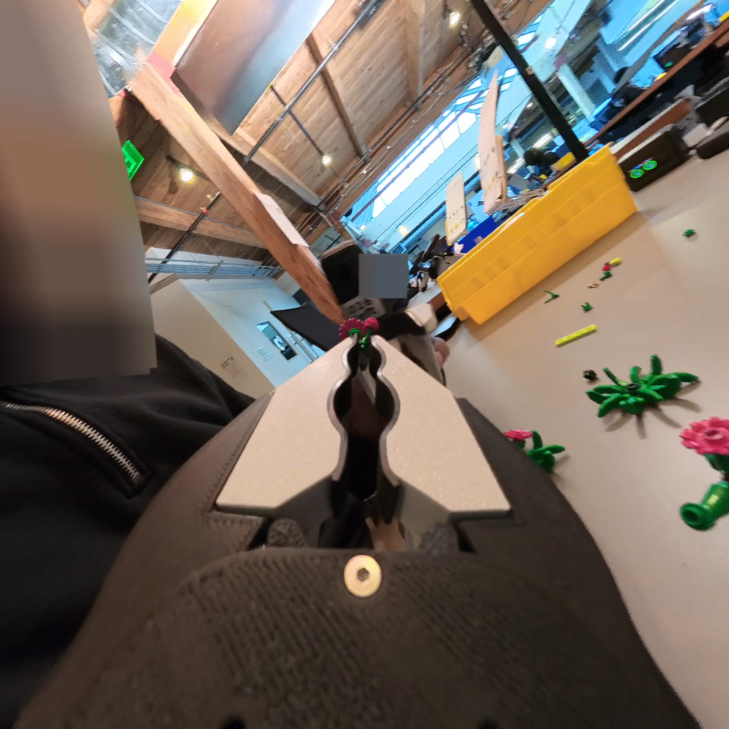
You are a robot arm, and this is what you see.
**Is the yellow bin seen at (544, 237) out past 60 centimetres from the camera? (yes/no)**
no

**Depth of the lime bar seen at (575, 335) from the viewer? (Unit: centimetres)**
26.7

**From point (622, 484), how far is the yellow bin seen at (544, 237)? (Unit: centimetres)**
43.6

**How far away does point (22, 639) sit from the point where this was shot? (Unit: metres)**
0.130

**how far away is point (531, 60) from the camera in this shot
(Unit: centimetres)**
487.5

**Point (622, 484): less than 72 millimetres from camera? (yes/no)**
no

